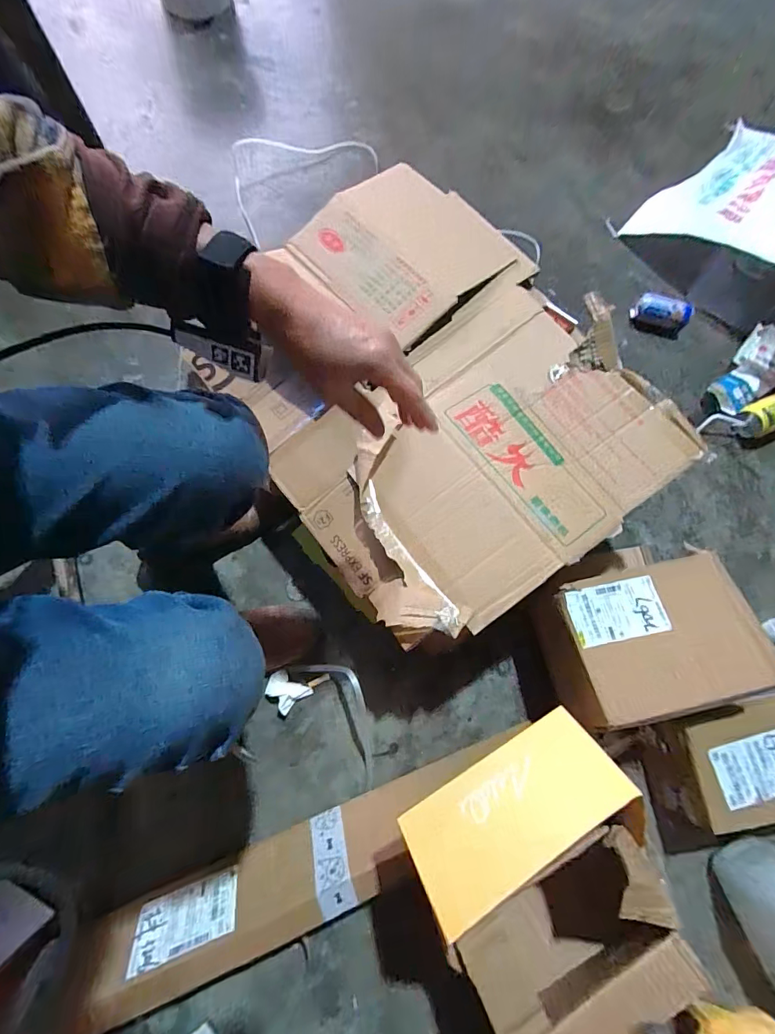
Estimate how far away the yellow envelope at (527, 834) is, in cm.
41.6
